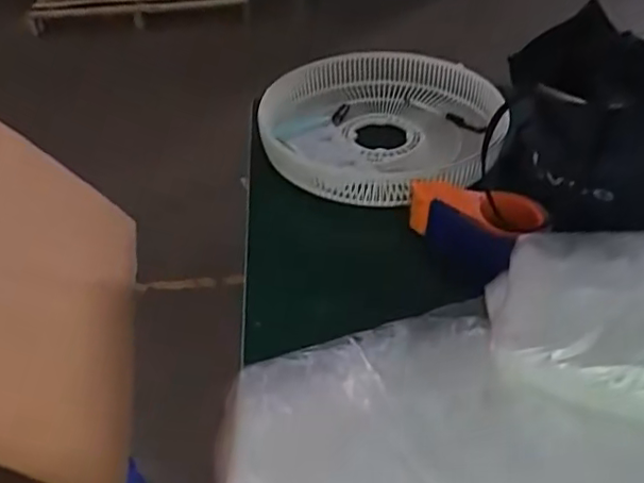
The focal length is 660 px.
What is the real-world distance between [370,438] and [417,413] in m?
0.048

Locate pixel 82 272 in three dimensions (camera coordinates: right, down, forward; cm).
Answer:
(-26.9, 3.5, 73.6)

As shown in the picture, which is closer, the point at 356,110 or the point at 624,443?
the point at 624,443

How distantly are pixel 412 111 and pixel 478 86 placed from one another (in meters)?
0.108

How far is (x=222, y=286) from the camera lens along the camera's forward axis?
182.5 centimetres

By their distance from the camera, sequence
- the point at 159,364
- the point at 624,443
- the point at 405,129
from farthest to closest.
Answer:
the point at 159,364, the point at 405,129, the point at 624,443

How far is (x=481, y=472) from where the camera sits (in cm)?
53.5

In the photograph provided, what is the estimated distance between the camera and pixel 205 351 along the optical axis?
1958 millimetres

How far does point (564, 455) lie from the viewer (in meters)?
0.542

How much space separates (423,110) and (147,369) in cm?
132.4

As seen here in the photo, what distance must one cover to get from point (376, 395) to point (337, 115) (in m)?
0.522

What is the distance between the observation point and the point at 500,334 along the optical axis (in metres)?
0.604

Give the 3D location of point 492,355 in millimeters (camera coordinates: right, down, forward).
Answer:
(158, 106, 607)

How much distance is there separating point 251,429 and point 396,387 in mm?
141

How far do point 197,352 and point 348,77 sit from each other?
3.747 ft

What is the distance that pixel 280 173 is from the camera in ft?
3.063

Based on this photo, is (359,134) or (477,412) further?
(359,134)

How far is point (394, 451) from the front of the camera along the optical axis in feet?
1.847

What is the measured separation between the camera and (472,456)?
21.53 inches

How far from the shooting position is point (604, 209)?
770 millimetres

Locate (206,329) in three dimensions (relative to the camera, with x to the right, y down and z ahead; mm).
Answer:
(-338, 257, 1921)

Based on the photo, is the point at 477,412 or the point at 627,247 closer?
the point at 477,412

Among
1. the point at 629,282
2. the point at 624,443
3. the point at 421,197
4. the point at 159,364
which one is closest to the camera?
the point at 624,443
